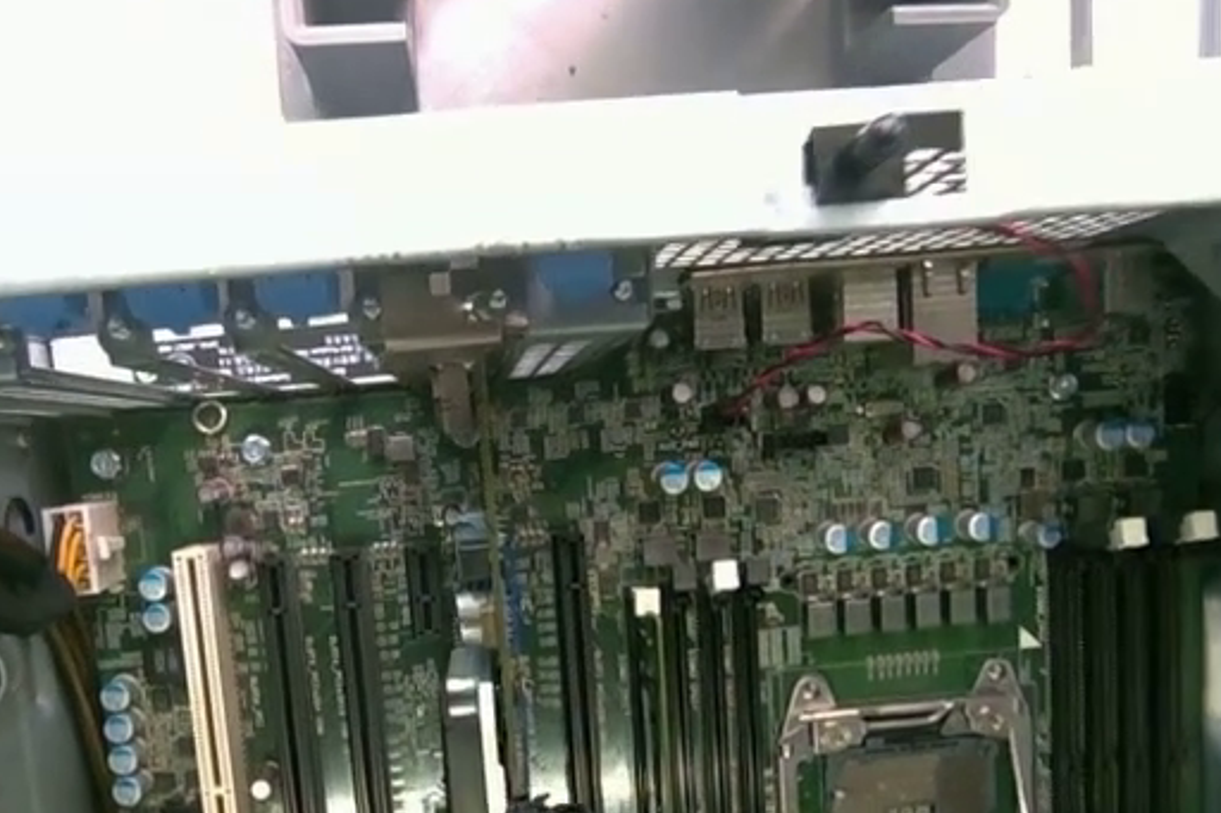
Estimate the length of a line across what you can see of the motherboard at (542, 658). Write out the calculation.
Physical size ≈ 31.0 cm
Opposite edges: (105, 684), (1181, 622)
Size in pixels = √((1181 − 105)² + (684 − 622)²) = 1078 px
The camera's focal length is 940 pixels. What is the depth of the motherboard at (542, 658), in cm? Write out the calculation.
Depth = focal length × physical size / size in pixels = 940 × 31.0 / 1078 = 27.0 cm
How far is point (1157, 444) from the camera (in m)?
0.269
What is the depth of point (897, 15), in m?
0.234
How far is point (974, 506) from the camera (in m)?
0.269
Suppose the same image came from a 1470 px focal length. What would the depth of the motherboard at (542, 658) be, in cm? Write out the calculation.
Depth = focal length × physical size / size in pixels = 1470 × 31.0 / 1078 = 42.3 cm
